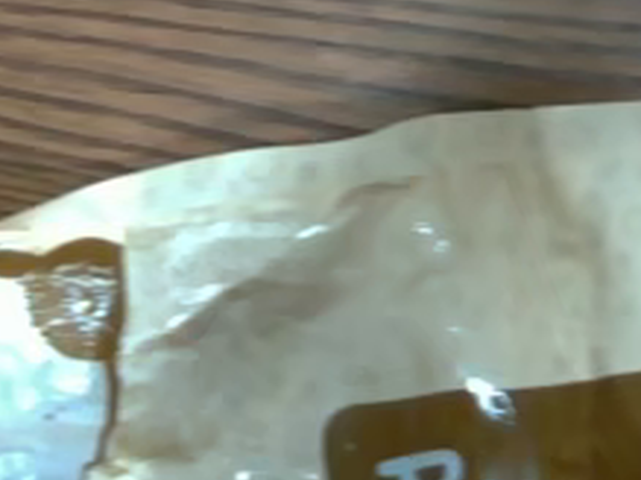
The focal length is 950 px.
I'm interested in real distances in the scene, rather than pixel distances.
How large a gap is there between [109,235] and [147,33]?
0.038m

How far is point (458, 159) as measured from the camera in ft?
0.513

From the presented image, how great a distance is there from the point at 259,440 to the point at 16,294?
0.055m

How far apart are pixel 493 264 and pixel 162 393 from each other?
0.199ft

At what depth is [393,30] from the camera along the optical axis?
0.164 m

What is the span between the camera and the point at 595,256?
6.10 inches

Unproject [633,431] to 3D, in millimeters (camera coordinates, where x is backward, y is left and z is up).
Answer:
(-158, -52, -32)

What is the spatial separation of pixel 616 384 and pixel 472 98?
2.10 inches

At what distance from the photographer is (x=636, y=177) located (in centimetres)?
15.5

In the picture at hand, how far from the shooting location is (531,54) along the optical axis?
0.159 meters

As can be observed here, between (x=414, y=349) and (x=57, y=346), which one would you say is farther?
(x=57, y=346)

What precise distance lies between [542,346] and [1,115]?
0.364 ft

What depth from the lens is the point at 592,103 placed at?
0.157 m

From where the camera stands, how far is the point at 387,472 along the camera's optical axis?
15.2cm

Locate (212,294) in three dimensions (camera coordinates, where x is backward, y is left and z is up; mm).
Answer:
(-162, 18, -9)

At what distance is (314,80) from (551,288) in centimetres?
5.5

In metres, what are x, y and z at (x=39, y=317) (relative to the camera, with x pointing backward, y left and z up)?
(-0.174, 0.052, -0.014)

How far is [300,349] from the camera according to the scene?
156mm

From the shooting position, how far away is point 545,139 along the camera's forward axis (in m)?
0.157
